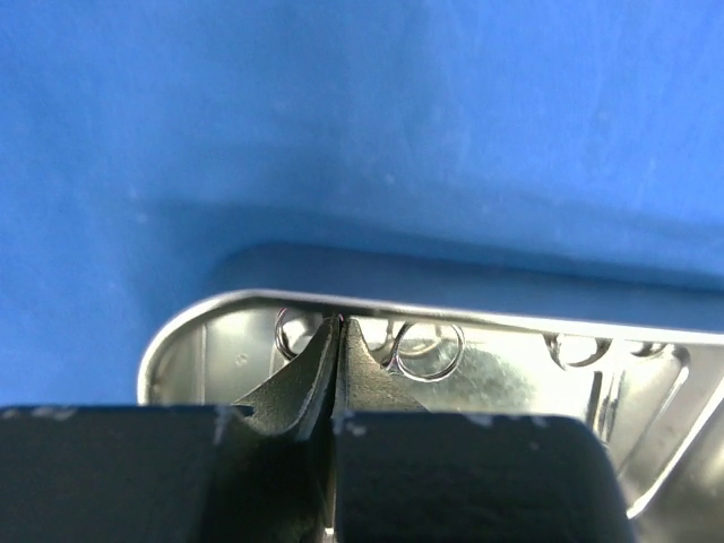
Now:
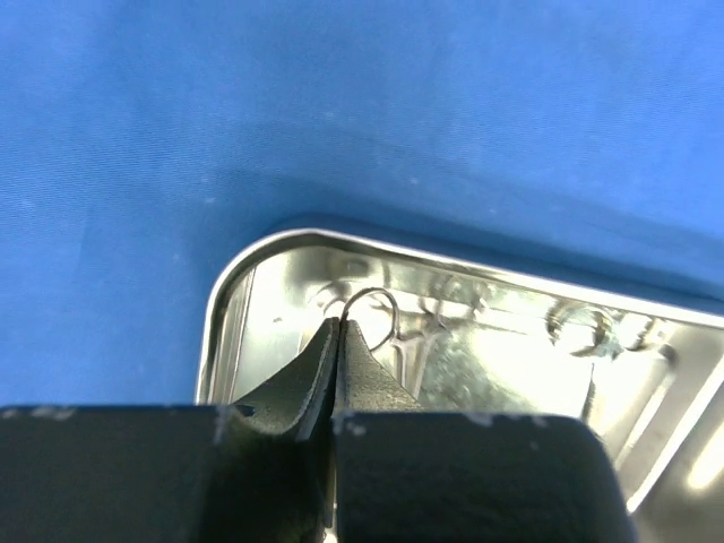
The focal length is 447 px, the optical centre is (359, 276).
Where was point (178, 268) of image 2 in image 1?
[115, 297]
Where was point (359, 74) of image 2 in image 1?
[313, 53]
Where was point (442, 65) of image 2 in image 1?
[417, 37]
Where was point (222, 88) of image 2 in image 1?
[141, 80]
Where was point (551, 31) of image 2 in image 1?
out of view
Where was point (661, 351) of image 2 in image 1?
[671, 351]
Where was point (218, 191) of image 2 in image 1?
[153, 206]
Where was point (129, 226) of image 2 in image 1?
[49, 253]
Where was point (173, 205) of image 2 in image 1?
[99, 225]
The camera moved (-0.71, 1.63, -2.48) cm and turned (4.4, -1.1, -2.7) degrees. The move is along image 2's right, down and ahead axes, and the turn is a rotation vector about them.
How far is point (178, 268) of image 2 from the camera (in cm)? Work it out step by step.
In image 1: (115, 297)
Lens distortion: small
Without the rotation = (115, 297) rotated by (-4.4, 1.1, 2.7) degrees = (123, 320)
Shift in x = 123 - 178 = -55 px
Pixels from centre = 123 - 359 = -236 px
Depth = (focal length · move right - pixels from centre · move ahead) / shift = (447 · (-0.71) - (-236) · (-2.48)) / (-55) = (-317.37 - 585.28) / (-55) = -902.65 / (-55) = 16.4 cm
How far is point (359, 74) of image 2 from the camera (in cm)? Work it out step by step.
In image 1: (313, 53)
Lens distortion: small
Without the rotation = (313, 53) rotated by (-4.4, 1.1, 2.7) degrees = (332, 93)
Shift in x = 332 - 359 = -27 px
Pixels from centre = 332 - 359 = -27 px
Depth = (focal length · move right - pixels from centre · move ahead) / shift = (447 · (-0.71) - (-27) · (-2.48)) / (-27) = (-317.37 - 66.96) / (-27) = -384.33 / (-27) = 14.2 cm
